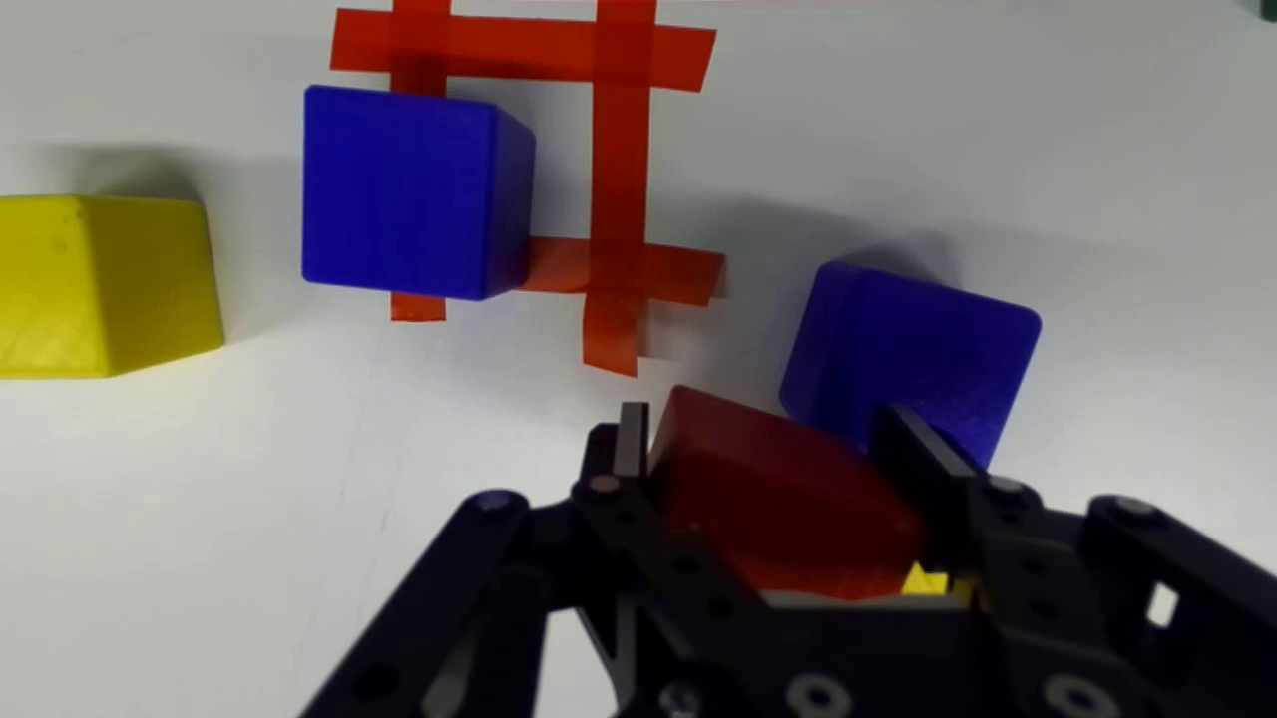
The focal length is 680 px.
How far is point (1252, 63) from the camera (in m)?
0.202
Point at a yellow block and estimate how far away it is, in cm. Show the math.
Pixel: (108, 285)
Endpoints: (111, 197), (111, 374)
Span in pixels = 374 - 197 = 177 px
True span ≈ 4.9 cm
Depth = focal length * true span / span in pixels = 680 * 4.9 / 177 = 18.8 cm
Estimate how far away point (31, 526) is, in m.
0.255
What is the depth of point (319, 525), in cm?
24.8
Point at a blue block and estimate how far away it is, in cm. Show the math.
Pixel: (419, 161)
Endpoints: (408, 292), (423, 97)
Span in pixels = sqrt((423 - 408)^2 + (292 - 97)^2) = 196 px
True span ≈ 4.9 cm
Depth = focal length * true span / span in pixels = 680 * 4.9 / 196 = 17.0 cm
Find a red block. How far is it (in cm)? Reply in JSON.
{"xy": [791, 502], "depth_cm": 13.4}
